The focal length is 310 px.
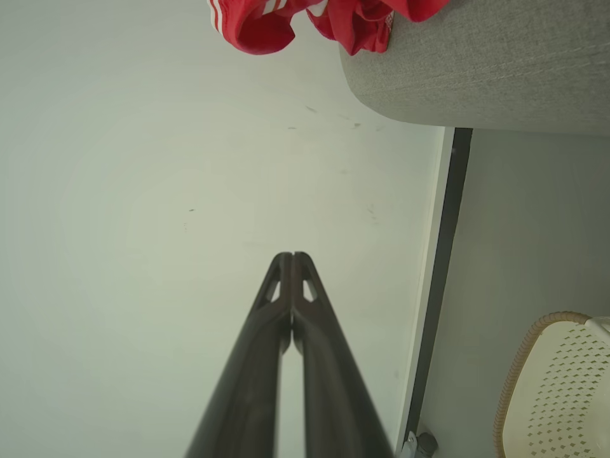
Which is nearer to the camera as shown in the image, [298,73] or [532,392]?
[532,392]

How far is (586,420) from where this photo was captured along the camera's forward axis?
0.412 m

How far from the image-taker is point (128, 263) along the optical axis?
63.9 cm

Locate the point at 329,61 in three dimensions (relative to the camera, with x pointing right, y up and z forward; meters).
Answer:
(0.043, 0.294, 0.562)

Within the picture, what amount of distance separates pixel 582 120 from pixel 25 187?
778mm

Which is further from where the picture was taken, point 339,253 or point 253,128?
point 339,253

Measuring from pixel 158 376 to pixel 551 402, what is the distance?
819 millimetres

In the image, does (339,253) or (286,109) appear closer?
(286,109)

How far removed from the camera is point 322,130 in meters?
0.603

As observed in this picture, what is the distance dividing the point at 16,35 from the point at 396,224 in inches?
29.75

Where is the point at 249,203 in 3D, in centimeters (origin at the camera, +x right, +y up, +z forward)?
(-11.4, 5.1, 63.4)

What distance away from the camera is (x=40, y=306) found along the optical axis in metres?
0.635

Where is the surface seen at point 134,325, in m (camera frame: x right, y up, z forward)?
(-0.397, -0.223, 0.690)

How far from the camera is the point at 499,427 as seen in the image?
42.4cm

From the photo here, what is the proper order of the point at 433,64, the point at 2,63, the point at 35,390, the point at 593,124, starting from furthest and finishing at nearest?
the point at 35,390 > the point at 2,63 > the point at 433,64 > the point at 593,124

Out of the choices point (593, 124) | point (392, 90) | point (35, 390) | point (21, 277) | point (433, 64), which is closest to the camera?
point (593, 124)

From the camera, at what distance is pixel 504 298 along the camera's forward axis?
0.579 m

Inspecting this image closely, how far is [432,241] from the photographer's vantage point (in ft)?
2.321

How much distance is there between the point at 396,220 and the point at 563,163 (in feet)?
1.004

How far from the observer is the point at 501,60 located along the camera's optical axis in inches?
6.98

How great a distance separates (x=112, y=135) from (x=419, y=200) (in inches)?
24.17

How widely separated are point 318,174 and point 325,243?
15.3 cm

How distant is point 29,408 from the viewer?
71.8 cm
